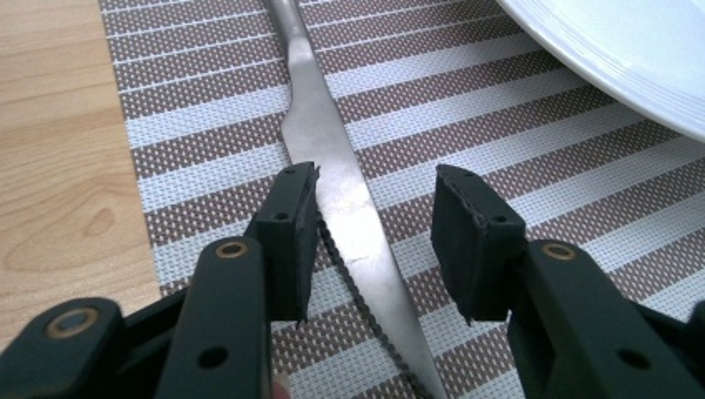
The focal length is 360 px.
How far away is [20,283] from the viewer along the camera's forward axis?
9.4 cm

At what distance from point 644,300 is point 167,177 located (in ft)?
0.51

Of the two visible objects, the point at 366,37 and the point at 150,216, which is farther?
the point at 366,37

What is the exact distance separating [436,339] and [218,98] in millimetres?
104

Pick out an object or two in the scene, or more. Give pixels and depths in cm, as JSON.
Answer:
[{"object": "placemat", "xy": [207, 125], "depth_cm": 11.9}, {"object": "table knife", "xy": [333, 167], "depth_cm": 11.8}]

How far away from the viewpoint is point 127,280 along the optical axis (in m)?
0.10

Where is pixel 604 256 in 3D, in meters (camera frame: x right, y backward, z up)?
(0.084, -0.119, -0.019)

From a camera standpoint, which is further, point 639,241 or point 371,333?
point 639,241

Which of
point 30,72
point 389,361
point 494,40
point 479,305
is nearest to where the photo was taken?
point 479,305

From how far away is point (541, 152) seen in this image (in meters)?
0.13

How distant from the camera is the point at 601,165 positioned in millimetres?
134

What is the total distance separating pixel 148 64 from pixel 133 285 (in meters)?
0.08

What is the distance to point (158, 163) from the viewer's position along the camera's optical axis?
0.366 ft

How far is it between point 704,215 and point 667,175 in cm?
1.8

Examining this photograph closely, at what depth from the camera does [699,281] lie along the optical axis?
0.394ft

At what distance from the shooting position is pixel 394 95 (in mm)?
135

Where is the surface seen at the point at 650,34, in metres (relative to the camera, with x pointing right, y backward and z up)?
(0.134, -0.160, 0.074)

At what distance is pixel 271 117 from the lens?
124mm
